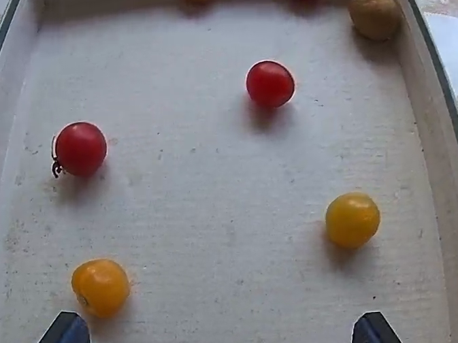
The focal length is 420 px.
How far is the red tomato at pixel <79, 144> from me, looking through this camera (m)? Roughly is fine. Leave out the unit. 0.17
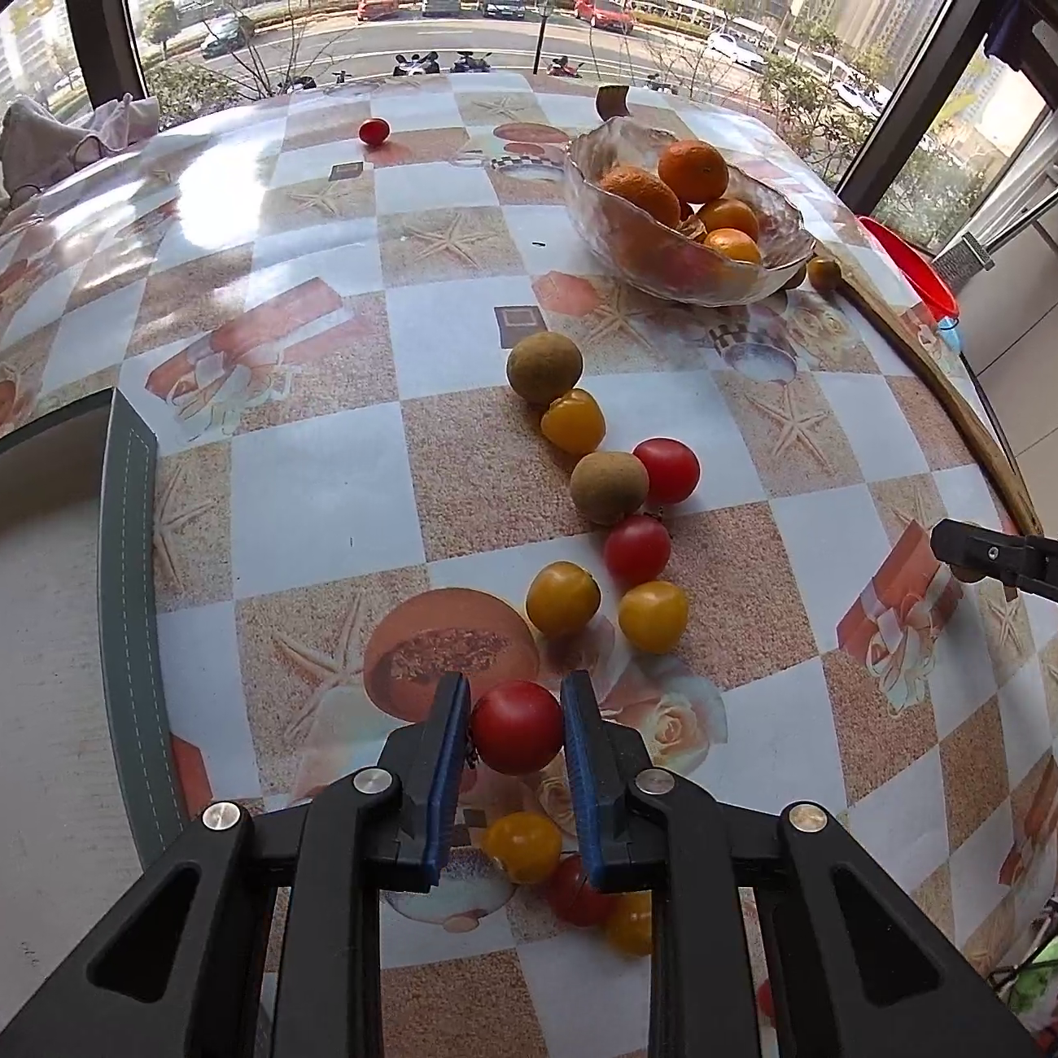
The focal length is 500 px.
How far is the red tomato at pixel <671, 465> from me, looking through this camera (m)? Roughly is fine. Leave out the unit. 0.16
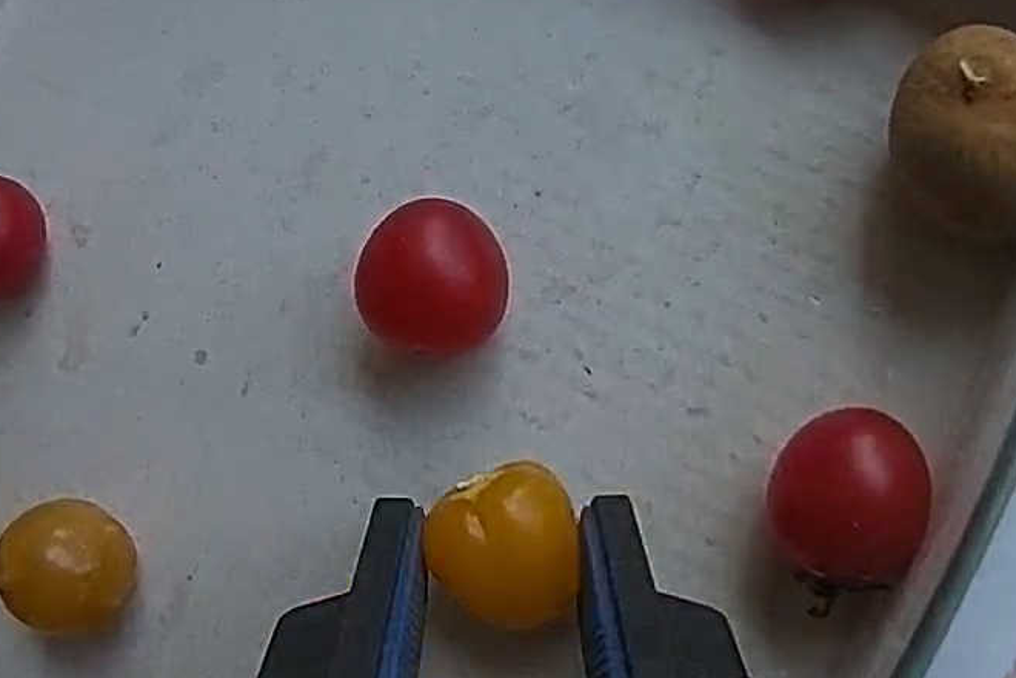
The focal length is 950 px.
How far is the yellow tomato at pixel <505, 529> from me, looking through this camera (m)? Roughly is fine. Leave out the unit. 0.11
